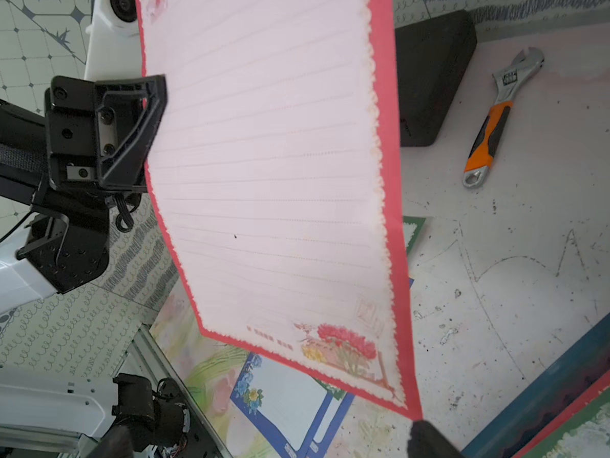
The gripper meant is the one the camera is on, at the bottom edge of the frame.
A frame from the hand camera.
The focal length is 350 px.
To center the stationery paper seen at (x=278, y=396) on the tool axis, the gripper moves 1.6 centimeters right and 31.8 centimeters down.
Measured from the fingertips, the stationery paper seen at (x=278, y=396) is 43.7 centimeters away.
